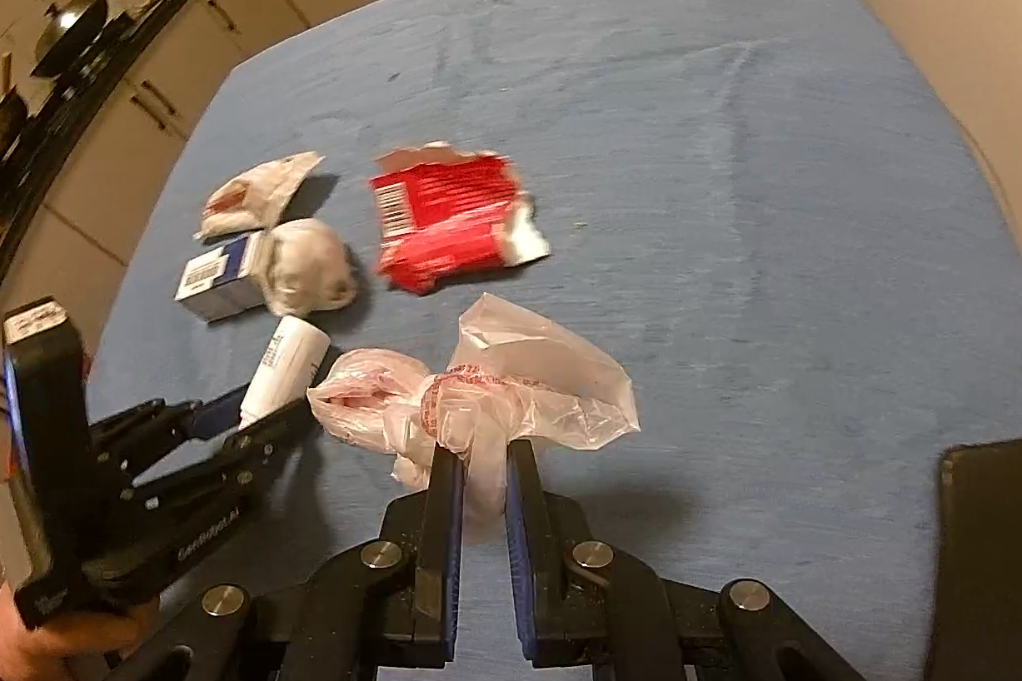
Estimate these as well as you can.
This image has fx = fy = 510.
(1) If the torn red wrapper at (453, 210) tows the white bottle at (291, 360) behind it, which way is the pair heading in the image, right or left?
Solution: right
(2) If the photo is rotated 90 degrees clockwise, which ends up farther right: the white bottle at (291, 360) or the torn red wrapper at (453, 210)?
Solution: the torn red wrapper
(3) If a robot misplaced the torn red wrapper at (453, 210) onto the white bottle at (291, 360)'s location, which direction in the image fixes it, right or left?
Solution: right
